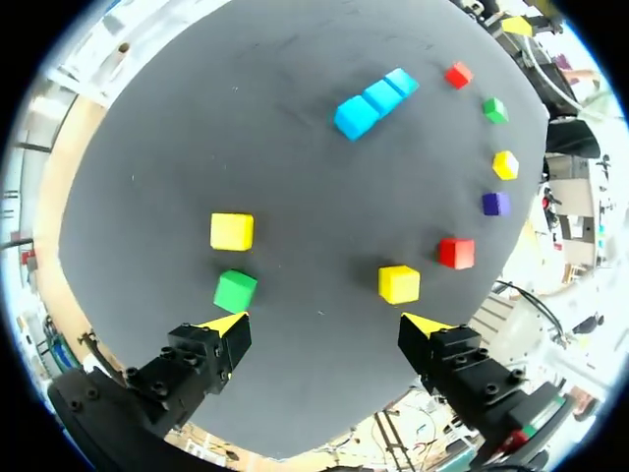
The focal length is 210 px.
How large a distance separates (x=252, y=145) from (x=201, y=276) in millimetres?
147

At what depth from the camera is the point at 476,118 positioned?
210 millimetres

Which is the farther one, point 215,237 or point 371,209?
point 371,209

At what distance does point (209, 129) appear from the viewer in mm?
177

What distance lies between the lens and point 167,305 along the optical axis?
0.615ft

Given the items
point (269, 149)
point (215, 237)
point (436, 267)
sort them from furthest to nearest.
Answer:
point (436, 267), point (269, 149), point (215, 237)

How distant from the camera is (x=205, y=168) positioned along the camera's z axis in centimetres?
18.2

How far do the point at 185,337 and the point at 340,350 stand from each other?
192mm

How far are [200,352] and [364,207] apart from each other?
0.185m

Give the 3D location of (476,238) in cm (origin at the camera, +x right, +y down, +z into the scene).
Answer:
(20.6, -0.2, 22.5)

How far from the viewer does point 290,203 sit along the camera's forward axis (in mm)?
196

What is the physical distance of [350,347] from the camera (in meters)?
0.218

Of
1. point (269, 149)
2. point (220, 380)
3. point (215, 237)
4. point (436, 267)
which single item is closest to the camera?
point (220, 380)

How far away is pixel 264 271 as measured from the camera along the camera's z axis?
199mm

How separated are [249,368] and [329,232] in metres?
0.190

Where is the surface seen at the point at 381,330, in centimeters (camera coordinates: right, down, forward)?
(6.8, 10.7, 22.1)

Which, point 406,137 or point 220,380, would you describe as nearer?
point 220,380

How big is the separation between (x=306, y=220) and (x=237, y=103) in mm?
155

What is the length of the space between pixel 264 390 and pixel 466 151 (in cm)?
41.6

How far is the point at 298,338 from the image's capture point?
20.9 centimetres

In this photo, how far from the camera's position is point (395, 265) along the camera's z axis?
0.703 feet

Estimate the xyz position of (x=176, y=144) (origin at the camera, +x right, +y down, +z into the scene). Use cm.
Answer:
(-16.9, -11.0, 17.3)

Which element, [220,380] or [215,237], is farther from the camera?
[215,237]
